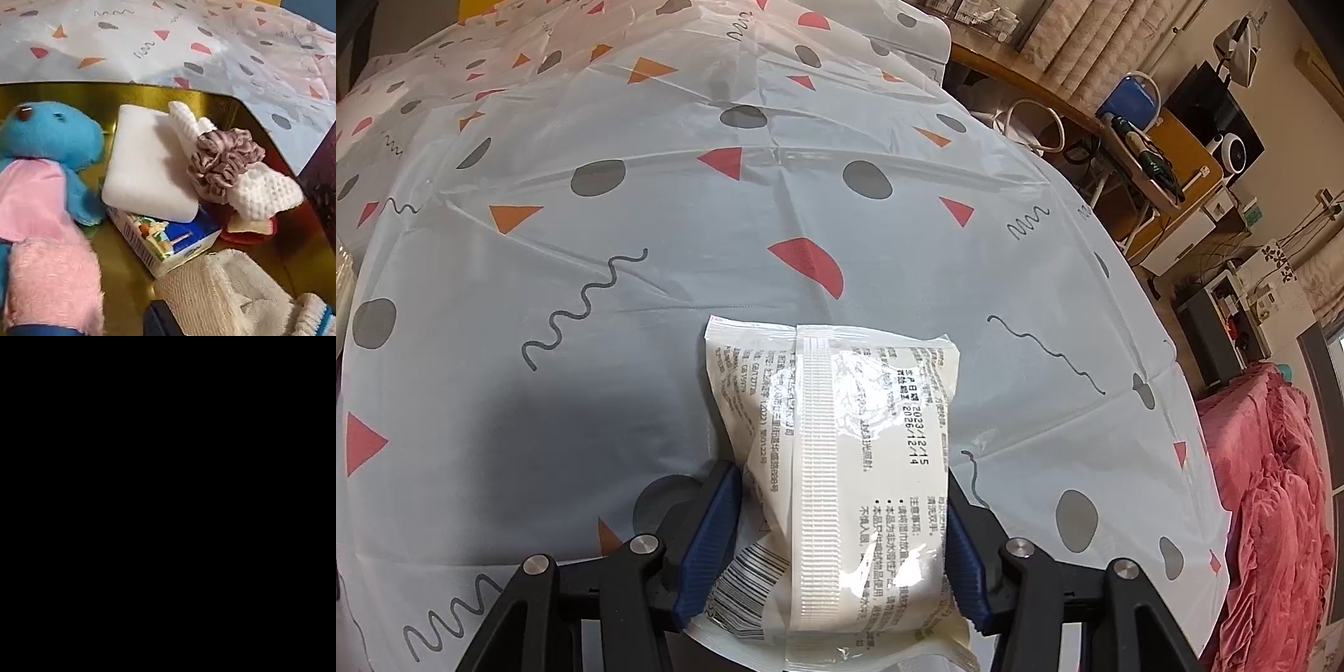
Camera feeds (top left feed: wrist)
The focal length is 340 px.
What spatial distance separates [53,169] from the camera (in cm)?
19.7

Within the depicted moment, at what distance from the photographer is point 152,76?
0.413 m

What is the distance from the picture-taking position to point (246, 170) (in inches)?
7.56

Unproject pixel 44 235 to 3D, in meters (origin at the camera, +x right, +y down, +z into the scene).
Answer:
(-0.070, 0.038, 0.179)

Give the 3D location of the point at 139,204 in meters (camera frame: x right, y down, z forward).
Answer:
(-0.017, 0.022, 0.195)

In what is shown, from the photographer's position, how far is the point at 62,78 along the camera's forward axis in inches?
14.26

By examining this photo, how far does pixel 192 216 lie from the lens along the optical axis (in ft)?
0.660

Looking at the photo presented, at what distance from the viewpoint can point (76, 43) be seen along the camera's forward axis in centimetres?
42.9

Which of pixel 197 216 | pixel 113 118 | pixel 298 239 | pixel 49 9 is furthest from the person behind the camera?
pixel 49 9

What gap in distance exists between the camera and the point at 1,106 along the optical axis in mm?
265

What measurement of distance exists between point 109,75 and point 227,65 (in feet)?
0.743

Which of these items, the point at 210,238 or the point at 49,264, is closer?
the point at 49,264

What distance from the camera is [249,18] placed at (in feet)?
2.609

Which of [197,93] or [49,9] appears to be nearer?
[197,93]

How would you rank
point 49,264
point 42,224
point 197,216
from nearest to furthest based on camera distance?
point 49,264, point 42,224, point 197,216

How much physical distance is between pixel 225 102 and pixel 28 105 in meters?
0.186

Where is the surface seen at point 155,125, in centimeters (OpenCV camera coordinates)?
(-0.8, -3.0, 23.8)

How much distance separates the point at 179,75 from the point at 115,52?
90 mm

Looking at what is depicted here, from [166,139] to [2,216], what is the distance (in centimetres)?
11.8

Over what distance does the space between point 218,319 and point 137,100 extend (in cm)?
19.9

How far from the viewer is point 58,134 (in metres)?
0.200

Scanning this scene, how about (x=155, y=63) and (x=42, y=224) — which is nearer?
(x=42, y=224)
